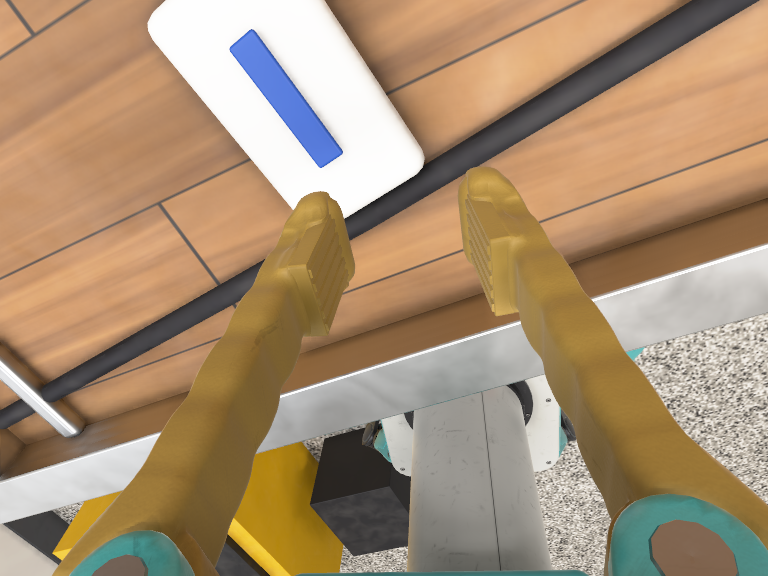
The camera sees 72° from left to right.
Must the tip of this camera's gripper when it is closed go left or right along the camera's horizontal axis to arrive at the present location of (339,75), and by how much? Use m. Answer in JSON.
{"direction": "left", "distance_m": 0.025}

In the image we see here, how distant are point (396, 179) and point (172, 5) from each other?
116 millimetres

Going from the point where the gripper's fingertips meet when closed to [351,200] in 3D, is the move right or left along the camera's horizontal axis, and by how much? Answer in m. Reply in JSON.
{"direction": "left", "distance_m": 0.022}

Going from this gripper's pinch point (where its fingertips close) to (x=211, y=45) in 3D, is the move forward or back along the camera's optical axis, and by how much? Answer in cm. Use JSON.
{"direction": "forward", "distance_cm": 4.4}

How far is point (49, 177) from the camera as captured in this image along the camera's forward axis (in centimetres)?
27.9

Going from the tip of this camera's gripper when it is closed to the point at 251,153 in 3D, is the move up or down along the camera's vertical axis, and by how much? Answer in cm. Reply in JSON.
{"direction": "up", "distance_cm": 4.2}

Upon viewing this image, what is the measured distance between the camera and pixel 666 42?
21.0 cm

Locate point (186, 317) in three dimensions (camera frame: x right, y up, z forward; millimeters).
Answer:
(-116, -17, 310)

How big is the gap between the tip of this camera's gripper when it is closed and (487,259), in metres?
0.044

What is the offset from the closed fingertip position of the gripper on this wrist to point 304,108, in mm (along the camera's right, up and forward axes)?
(-41, 57, 52)

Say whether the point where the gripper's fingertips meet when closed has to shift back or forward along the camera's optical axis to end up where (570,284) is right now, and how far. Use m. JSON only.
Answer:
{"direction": "back", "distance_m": 0.059}

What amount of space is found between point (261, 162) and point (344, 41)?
2.60 inches

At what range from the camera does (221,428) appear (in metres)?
0.103

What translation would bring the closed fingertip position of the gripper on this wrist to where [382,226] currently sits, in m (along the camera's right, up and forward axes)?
(-0.007, 0.012, 0.103)

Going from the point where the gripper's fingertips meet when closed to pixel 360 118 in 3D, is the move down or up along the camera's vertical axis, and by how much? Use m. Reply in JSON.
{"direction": "up", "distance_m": 0.054}

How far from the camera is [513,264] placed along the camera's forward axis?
5.34 inches

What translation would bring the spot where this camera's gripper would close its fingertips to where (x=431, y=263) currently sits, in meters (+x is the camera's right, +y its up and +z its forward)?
(0.019, -0.007, 0.113)

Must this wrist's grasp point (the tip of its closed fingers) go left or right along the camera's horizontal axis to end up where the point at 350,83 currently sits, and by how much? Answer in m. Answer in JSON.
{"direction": "left", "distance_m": 0.021}

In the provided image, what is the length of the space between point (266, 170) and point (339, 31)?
0.070 m

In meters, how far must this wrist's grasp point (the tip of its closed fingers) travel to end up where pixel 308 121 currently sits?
0.086
